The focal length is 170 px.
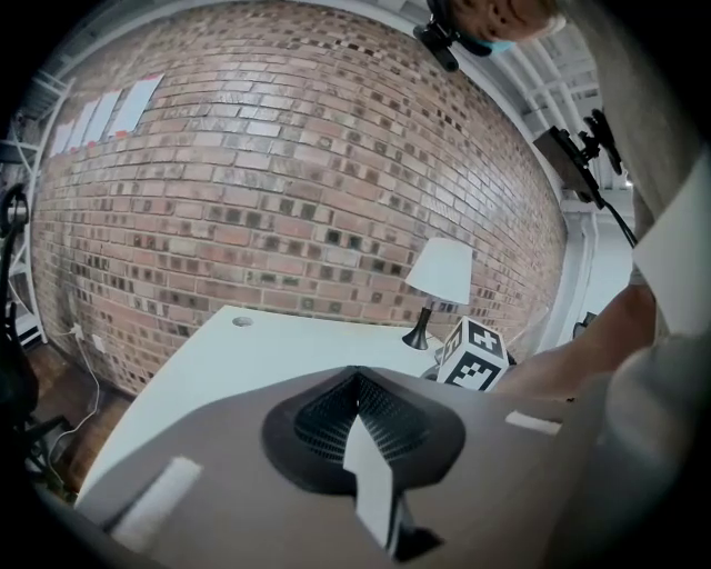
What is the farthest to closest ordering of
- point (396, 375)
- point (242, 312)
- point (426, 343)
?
point (426, 343), point (242, 312), point (396, 375)

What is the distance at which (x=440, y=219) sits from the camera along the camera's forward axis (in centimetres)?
64.7

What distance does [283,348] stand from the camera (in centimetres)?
36.9

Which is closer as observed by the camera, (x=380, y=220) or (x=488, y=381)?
(x=488, y=381)

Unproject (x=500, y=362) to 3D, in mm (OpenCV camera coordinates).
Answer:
(163, 88, 141)

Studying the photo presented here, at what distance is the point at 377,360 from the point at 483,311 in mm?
904

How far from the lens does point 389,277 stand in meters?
0.637

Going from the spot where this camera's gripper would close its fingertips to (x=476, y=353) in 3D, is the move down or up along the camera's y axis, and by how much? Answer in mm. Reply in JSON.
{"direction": "down", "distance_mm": 24}

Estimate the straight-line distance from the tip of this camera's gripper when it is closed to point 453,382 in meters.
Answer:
0.142

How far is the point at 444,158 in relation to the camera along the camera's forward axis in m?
0.587

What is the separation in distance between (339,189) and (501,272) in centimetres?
110.1

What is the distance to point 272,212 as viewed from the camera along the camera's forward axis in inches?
18.38

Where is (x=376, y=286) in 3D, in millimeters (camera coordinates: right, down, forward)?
(83, 9, 628)

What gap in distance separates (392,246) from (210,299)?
67.1 centimetres

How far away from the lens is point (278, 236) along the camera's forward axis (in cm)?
48.9

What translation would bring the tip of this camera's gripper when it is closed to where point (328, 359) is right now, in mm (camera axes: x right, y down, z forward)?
(-69, 126, 265)

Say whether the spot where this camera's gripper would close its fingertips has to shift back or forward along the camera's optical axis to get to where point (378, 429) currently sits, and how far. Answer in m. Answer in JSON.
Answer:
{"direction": "back", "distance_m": 0.032}

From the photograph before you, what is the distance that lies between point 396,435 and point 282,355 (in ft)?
1.133

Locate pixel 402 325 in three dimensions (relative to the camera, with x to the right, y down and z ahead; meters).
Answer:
(0.214, 0.183, 0.714)

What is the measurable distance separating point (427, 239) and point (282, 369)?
66.8 cm

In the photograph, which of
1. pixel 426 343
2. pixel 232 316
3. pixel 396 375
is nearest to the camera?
pixel 396 375

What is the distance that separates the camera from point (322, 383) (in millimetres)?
80

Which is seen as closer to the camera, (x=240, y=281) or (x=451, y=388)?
(x=451, y=388)

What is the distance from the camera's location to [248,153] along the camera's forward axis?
0.395m

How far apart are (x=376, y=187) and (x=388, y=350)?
0.545 metres

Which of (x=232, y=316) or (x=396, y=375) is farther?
(x=232, y=316)

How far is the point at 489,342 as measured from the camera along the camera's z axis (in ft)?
0.540
